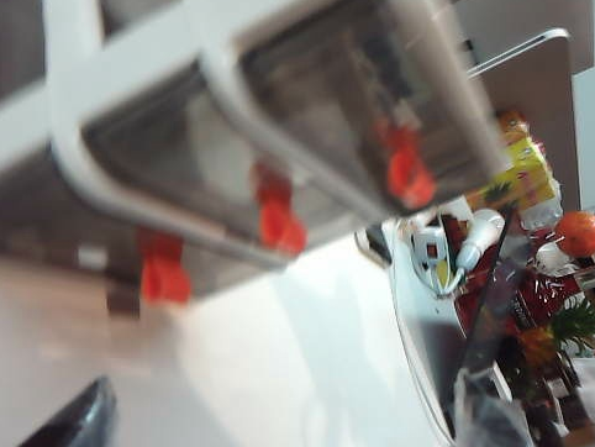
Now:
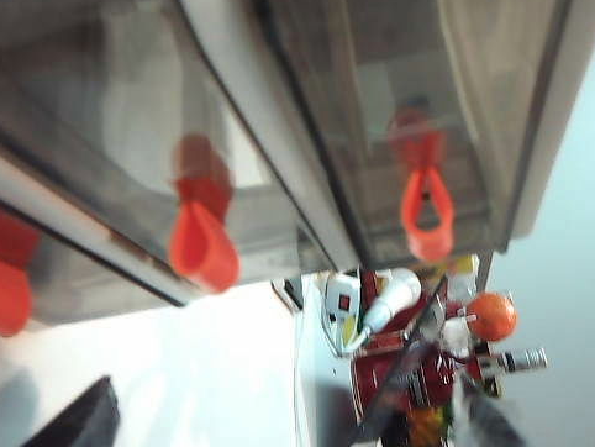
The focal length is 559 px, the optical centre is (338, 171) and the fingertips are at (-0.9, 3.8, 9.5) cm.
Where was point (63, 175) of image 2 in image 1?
[190, 206]
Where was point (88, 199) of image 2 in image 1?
[207, 215]
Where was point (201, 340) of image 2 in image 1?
[312, 298]
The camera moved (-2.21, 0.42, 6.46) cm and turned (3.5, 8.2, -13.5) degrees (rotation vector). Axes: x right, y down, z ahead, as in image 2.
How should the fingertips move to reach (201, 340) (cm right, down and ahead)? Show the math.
Same point in image 1: (312, 298)
Lens distortion: small
Without the rotation = (312, 298) rotated by (-3.5, -8.2, 13.5) degrees = (196, 318)
Parallax in y = 318 - 340 = -22 px
Pixels from centre = 318 - 171 = 147 px
Depth = (focal length · move down - pixels from centre · move ahead) / parallax = (559 · 0.42 - 147 · 6.46) / (-22) = (234.78 - 949.62) / (-22) = -714.84 / (-22) = 32.5 cm
Right of the camera = (x - centre x) · depth / focal length = (201 - 338) · 32.5 / 559 = -8.0 cm
Down from the camera = (y - centre y) · depth / focal length = (340 - 171) · 32.5 / 559 = 9.8 cm
Offset = (right, down, depth) - fingertips = (-8.0, 9.8, 32.5) - (-0.9, 3.8, 9.5) = (-7.1, 6.0, 23.0) cm
Between the fingers? no
